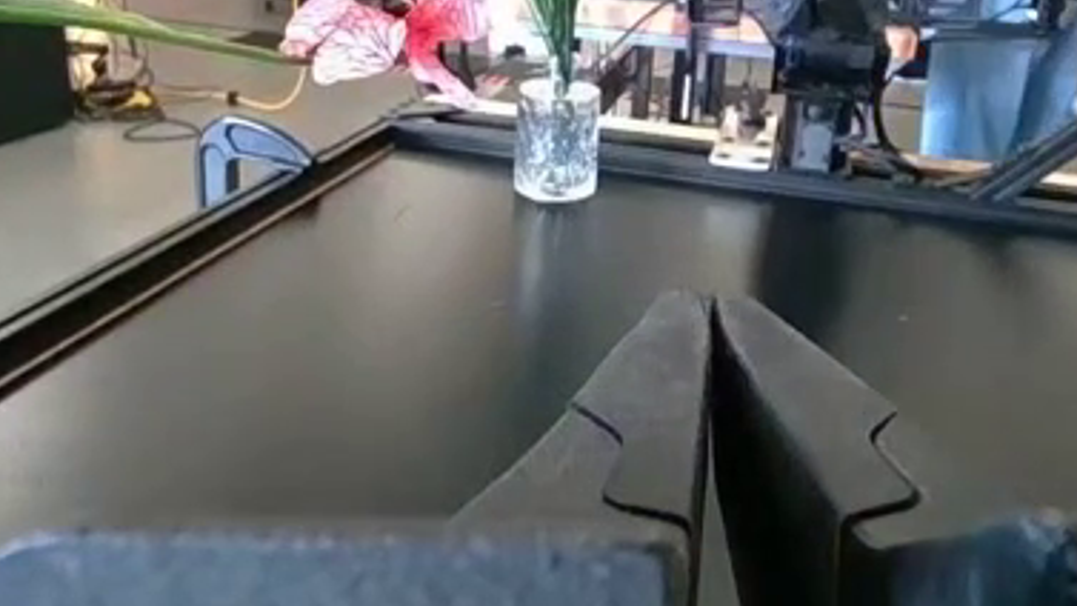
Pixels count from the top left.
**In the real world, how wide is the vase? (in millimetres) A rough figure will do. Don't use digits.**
Sixty-two millimetres.

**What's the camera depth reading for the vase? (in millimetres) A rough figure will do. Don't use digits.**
Six hundred eighty-four millimetres.

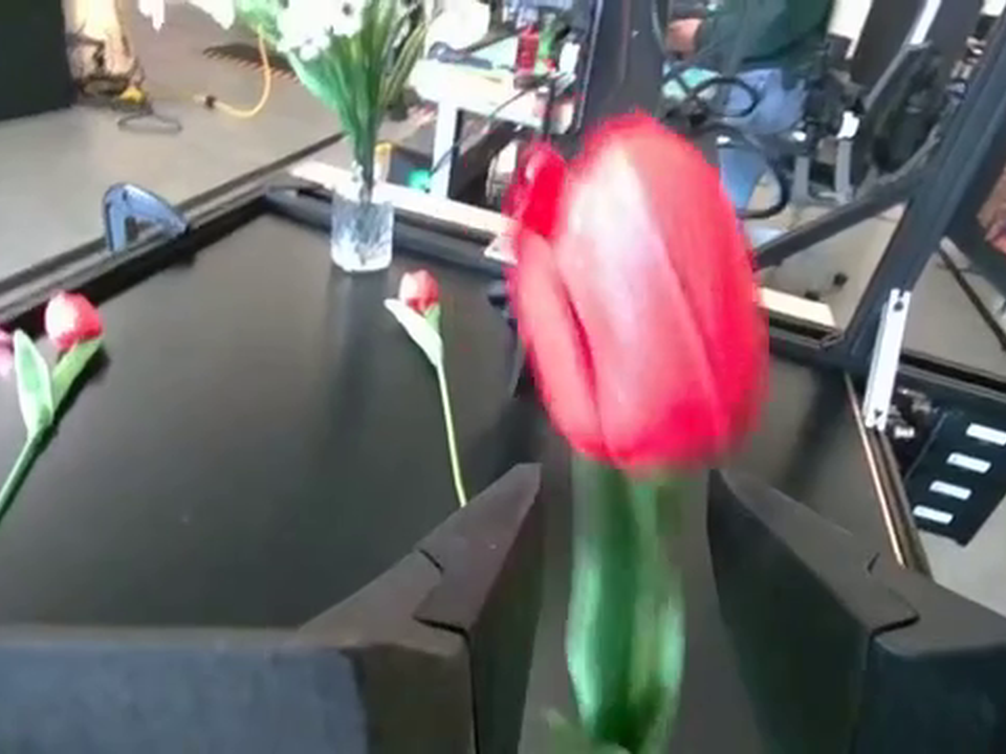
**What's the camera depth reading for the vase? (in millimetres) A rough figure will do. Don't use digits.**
Seven hundred three millimetres.

